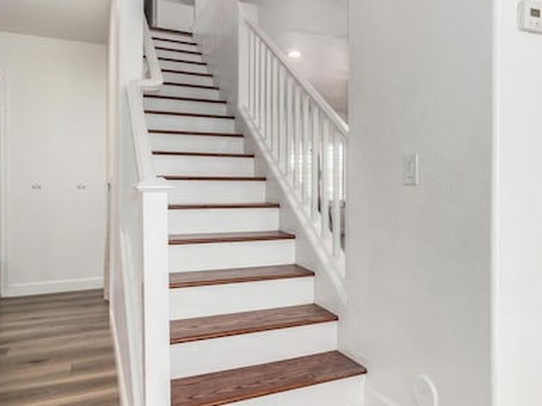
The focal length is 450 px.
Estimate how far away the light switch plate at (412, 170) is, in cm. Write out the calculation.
Endpoints: (411, 154), (411, 186)
Actual size: about 12.3 cm
Size in pixels = 186 - 154 = 32 px
Depth = focal length * actual size / size in pixels = 450 * 12.3 / 32 = 173.0 cm
